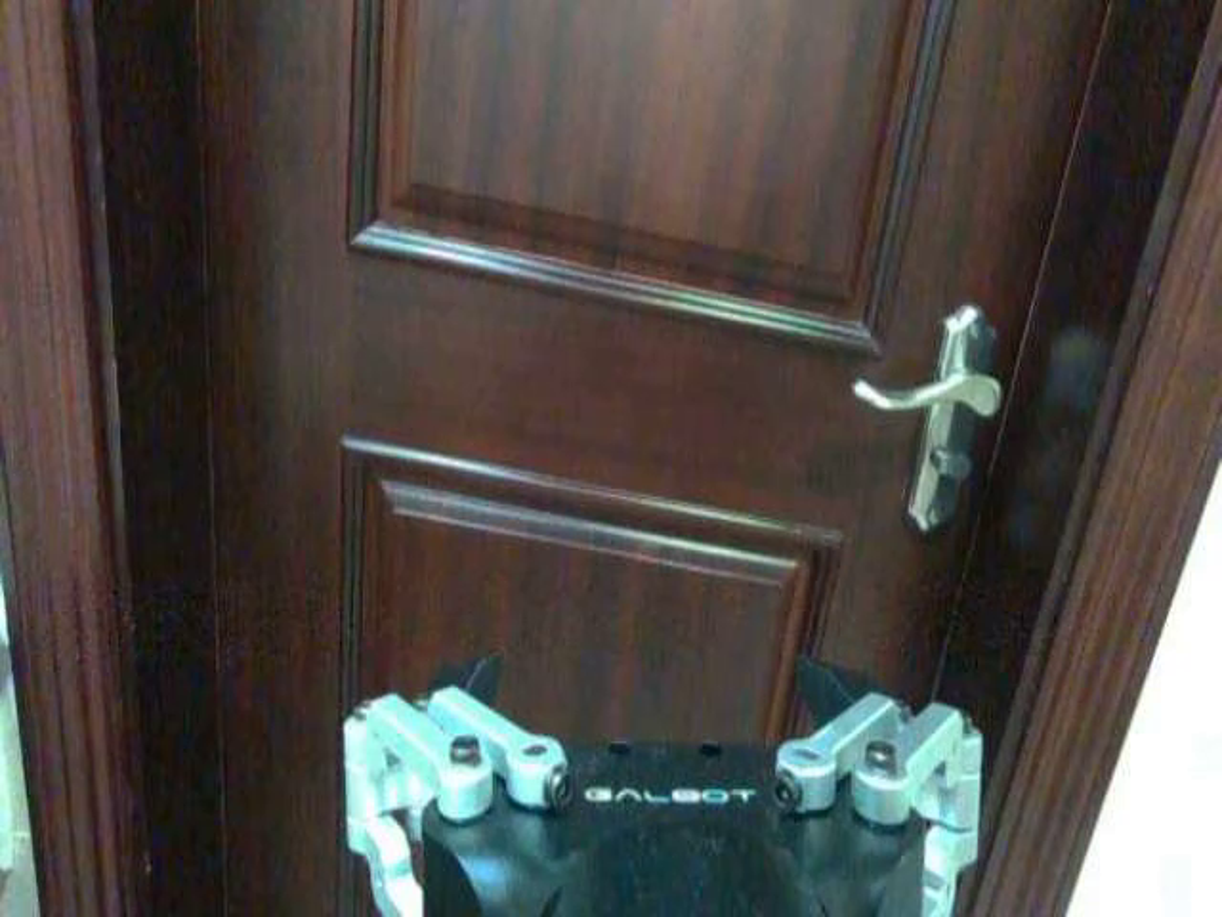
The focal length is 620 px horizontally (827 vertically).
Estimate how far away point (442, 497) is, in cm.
56.0
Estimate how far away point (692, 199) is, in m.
0.500
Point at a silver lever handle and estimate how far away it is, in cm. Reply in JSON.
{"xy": [974, 390], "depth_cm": 49.3}
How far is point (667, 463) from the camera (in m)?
0.553
